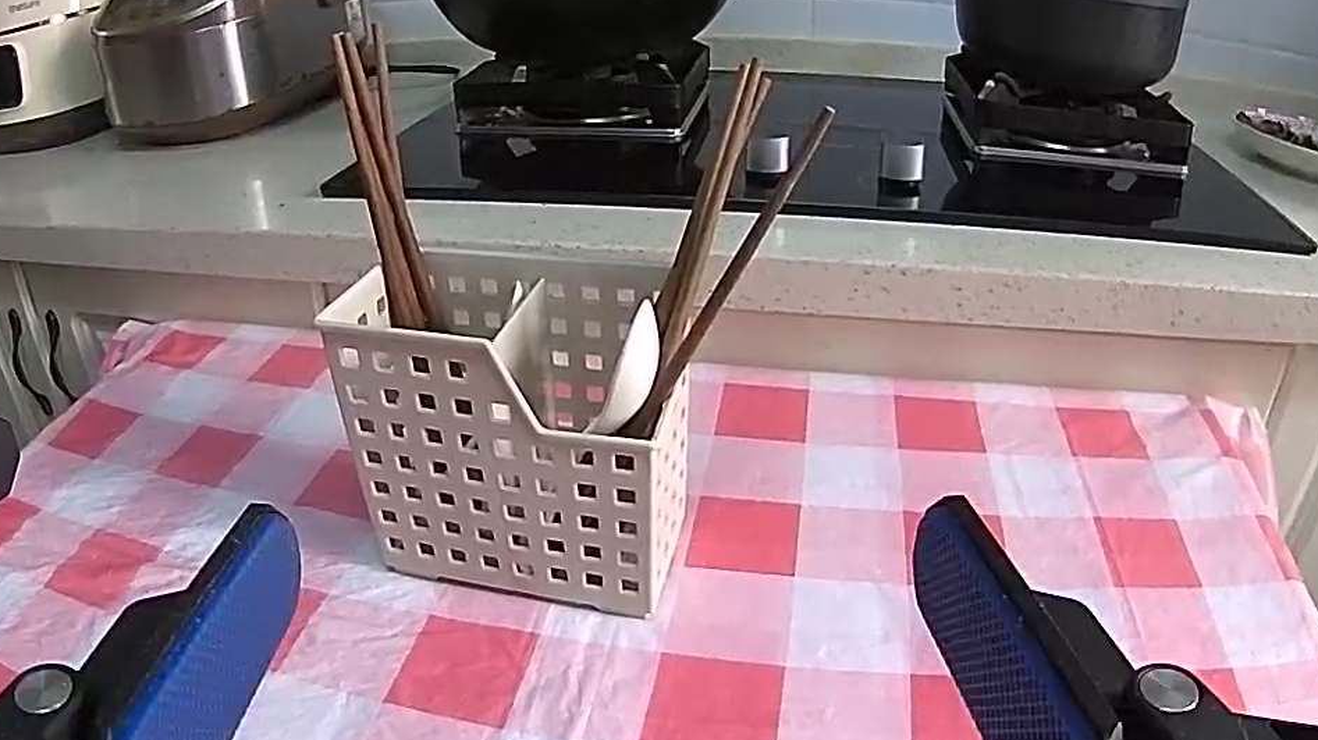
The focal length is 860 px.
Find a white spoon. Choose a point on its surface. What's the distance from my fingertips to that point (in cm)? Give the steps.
Where the fingertips would meet: pixel (615, 525), depth ≈ 12.9 cm
White spoon: pixel (638, 365), depth ≈ 35.0 cm
Ahead = object depth - fingertip depth = 35.0 - 12.9 = 22.1 cm
Right of the fingertips ≈ 1.1 cm
Down from the fingertips ≈ -0.6 cm
Straight-line distance = √(ahead² + right² + down²) = √(22.1² + 1.1² + (-0.6)²) = 22.1 cm
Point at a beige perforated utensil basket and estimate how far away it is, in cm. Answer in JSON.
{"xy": [490, 484], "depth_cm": 36.6}
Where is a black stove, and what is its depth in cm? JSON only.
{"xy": [1155, 189], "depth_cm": 61.9}
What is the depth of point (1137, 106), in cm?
64.7
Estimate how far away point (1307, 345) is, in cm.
47.4
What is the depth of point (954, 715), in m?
0.32
